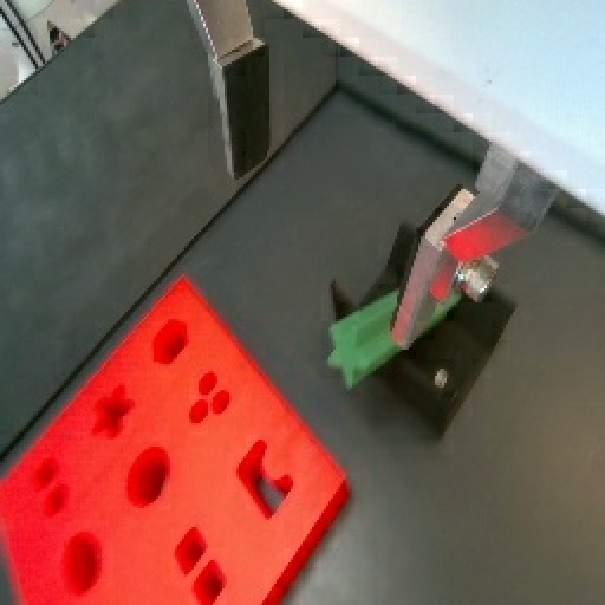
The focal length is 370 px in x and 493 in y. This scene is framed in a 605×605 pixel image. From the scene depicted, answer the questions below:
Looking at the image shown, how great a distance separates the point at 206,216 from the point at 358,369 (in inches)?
11.52

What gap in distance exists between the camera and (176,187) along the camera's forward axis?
45.4cm

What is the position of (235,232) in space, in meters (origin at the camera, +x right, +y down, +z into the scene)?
(-0.075, -0.068, 0.465)

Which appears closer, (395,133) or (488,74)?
(488,74)

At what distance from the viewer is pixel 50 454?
337 millimetres

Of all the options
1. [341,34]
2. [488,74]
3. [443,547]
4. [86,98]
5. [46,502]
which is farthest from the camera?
[86,98]

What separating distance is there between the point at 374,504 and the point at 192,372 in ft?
0.599

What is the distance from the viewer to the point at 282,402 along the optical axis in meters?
0.312

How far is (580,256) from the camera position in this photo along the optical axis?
1.184 feet

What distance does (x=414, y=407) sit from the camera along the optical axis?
327 millimetres

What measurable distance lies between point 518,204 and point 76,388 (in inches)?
18.23

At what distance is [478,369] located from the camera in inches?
13.06

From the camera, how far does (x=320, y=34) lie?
1.675 feet

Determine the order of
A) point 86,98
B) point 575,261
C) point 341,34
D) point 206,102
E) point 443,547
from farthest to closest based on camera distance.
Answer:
point 206,102, point 86,98, point 575,261, point 443,547, point 341,34

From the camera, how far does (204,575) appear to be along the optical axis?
0.274 m

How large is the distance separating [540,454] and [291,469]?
0.670ft

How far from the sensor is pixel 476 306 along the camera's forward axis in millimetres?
331

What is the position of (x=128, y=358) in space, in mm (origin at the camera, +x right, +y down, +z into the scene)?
(-164, 39, 362)

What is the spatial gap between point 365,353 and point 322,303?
153 mm

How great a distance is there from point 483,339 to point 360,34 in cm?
30.8

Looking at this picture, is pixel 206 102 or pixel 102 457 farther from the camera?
pixel 206 102

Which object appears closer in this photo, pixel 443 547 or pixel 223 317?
pixel 443 547

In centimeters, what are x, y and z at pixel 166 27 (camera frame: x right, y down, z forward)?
(-15.3, -24.9, 43.7)
